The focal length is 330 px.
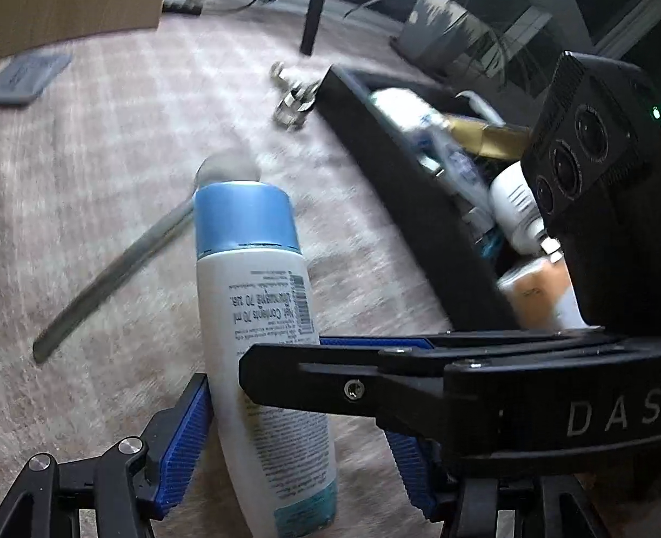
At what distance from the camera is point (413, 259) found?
25.6 cm

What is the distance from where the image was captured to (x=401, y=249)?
254mm

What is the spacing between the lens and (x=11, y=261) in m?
0.12

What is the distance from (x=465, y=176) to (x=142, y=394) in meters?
0.26

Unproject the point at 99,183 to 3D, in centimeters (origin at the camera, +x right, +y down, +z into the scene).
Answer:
(-14.0, -5.5, 16.3)

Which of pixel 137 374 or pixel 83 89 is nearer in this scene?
pixel 137 374

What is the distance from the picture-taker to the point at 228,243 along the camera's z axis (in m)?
0.13

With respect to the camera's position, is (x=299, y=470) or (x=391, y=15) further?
(x=391, y=15)

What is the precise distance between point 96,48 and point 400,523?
0.46 meters

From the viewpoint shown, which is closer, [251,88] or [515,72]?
[251,88]

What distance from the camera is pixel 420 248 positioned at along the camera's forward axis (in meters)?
0.25

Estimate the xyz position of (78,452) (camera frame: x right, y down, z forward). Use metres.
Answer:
(-0.113, 0.083, 0.101)

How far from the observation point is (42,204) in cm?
13.9

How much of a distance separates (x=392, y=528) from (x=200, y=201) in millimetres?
204

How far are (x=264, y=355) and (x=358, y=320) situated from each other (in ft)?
0.37

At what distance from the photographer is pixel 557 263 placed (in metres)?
0.20

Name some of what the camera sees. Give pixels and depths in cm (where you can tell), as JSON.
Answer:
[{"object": "metal clip", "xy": [293, 100], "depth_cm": 26.3}, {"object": "plant pot", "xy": [447, 25], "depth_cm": 43.1}, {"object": "black container", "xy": [382, 149], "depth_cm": 25.5}, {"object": "grey flat packet", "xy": [22, 79]}, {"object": "dark furniture leg", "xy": [314, 14], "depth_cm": 32.2}]

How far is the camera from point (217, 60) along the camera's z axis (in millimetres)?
271
